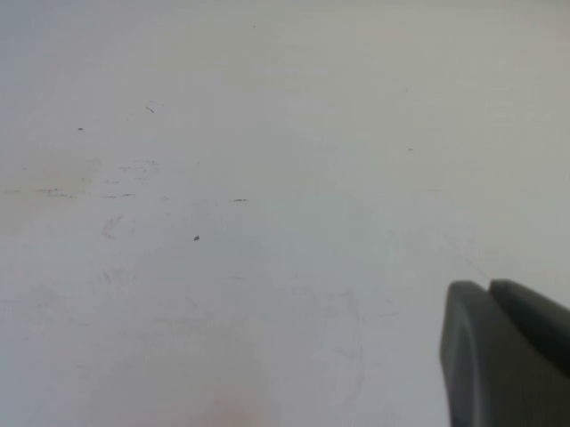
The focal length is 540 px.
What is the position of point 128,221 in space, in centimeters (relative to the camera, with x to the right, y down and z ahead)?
(-10.1, 0.1, 36.6)

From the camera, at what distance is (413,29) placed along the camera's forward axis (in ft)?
1.875

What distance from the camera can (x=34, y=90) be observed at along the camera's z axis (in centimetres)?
49.9

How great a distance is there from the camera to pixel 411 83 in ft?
1.623

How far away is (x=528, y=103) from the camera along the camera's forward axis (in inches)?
18.30

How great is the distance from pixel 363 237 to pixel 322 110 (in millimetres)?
161

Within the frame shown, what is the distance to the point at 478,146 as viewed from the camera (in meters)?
0.421

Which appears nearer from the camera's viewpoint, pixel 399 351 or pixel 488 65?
pixel 399 351

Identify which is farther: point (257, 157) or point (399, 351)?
point (257, 157)

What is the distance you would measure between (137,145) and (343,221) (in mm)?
182

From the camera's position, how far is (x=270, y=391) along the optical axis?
25.8 cm

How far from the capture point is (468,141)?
42.6 cm

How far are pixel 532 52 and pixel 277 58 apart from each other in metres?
0.250

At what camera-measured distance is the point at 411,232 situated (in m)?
0.350

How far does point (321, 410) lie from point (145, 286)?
0.131 meters

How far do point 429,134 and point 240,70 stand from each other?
7.64 inches

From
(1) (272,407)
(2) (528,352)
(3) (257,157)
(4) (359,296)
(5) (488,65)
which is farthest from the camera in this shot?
(5) (488,65)

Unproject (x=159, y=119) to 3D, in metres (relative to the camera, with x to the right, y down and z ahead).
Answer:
(-0.100, -0.085, 0.459)

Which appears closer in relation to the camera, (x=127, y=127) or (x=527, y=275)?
(x=527, y=275)

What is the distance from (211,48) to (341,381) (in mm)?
395

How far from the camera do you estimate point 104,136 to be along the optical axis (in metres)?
0.443

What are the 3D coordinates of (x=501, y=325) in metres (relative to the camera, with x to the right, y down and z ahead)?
(0.038, 0.018, 0.091)

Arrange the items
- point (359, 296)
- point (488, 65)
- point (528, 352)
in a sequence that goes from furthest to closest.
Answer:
point (488, 65), point (359, 296), point (528, 352)
